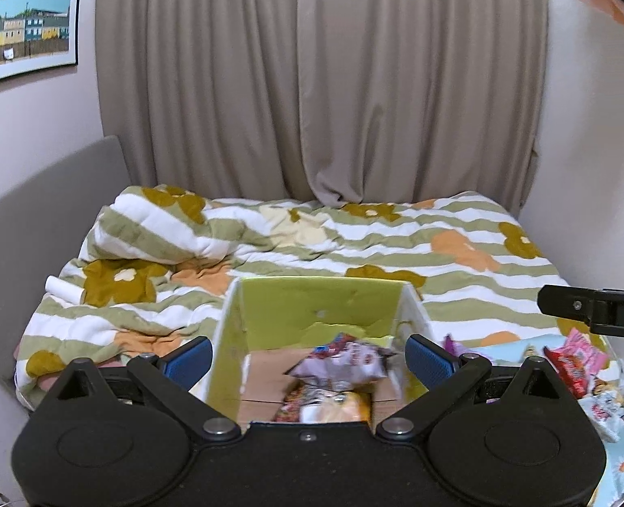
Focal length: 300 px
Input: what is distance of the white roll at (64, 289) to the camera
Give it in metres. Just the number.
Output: 0.643
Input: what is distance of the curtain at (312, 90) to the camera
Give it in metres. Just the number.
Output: 1.086
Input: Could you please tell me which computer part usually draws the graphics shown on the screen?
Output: The graphics card (GPU)
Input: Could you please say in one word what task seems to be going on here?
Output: Packing
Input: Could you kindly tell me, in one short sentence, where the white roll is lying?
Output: The white roll is on the patterned blanket, at the left side of the bed.
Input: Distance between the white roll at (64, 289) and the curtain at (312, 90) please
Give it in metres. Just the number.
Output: 1.119
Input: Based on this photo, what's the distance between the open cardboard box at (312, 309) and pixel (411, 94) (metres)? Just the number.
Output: 1.158
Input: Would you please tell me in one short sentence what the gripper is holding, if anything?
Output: The gripper's jaws are open and it doesn't appear to be holding anything.
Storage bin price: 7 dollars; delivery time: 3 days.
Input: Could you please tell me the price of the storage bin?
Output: 7 dollars
